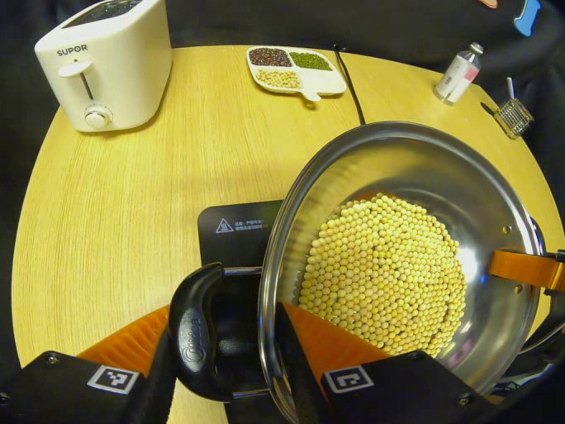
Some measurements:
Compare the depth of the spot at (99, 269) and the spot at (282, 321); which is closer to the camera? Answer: spot at (282, 321)
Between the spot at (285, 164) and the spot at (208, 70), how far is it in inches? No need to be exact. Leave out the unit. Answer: 9
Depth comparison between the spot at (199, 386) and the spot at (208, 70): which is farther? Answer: spot at (208, 70)
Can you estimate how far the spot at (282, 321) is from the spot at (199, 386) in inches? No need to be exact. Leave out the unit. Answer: 2
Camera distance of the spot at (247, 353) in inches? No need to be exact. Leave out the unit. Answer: 7
